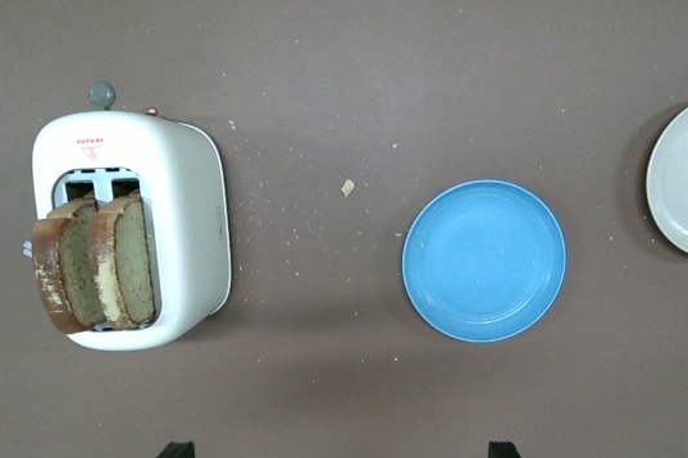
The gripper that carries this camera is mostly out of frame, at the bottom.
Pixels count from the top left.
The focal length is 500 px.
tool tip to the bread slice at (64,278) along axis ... 227 mm
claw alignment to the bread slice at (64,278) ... left: 234 mm, then up: 32 mm
